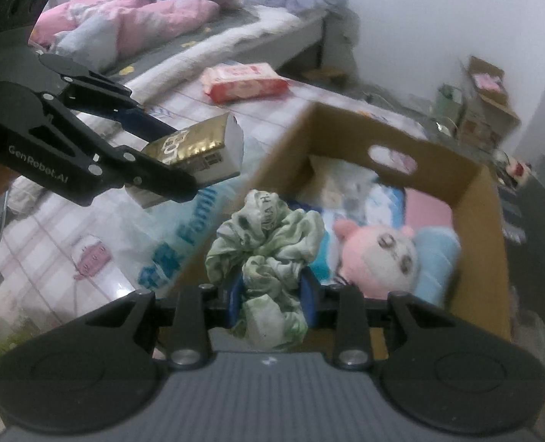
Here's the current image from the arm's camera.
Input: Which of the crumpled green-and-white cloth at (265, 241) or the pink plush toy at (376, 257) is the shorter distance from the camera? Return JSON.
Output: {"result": "crumpled green-and-white cloth"}
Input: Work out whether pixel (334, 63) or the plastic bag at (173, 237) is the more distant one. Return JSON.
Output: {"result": "pixel (334, 63)"}
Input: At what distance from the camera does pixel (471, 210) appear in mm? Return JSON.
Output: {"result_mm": 339}
